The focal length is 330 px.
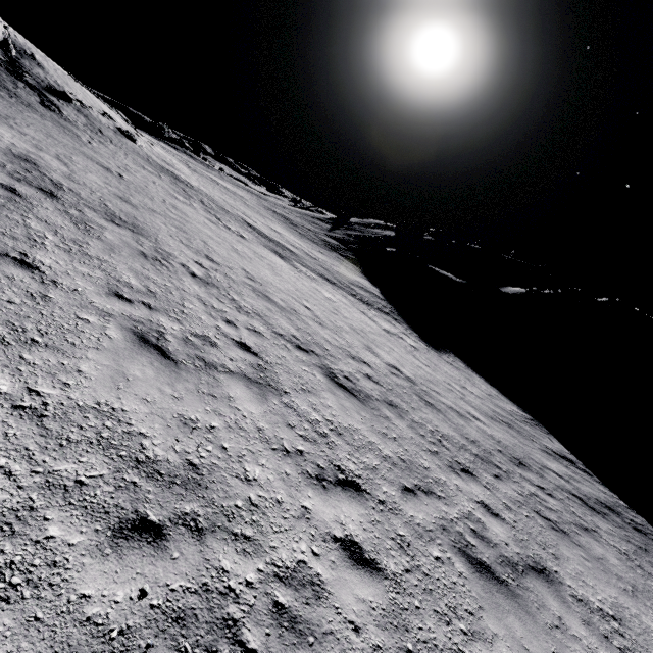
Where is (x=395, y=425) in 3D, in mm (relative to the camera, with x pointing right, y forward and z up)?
(1582, 7500, -2285)

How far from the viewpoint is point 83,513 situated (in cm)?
258

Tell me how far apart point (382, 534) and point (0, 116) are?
16.5 metres

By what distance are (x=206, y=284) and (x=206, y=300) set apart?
42.3 inches

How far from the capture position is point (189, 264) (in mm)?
8977

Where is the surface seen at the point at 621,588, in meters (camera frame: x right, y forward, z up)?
(6.07, 6.71, -5.38)

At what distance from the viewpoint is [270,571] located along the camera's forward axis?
302 cm

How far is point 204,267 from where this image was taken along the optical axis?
948 centimetres

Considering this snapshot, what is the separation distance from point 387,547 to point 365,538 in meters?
0.33

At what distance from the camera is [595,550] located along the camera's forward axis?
757cm

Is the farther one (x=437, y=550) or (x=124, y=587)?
(x=437, y=550)

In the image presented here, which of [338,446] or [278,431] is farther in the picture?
[338,446]

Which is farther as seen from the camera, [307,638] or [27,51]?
[27,51]

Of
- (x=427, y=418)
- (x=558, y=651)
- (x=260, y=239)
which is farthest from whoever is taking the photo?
(x=260, y=239)

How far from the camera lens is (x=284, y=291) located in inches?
488

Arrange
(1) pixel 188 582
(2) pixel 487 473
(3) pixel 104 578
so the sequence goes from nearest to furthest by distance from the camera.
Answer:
1. (3) pixel 104 578
2. (1) pixel 188 582
3. (2) pixel 487 473

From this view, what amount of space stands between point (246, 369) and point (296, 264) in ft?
47.9

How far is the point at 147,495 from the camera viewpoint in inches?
118

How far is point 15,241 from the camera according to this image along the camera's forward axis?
17.2 feet

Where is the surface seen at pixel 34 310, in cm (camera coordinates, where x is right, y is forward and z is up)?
(-372, 416, 20)

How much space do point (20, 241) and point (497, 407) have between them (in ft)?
58.0

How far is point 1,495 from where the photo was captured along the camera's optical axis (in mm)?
2391

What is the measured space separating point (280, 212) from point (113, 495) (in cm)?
4792
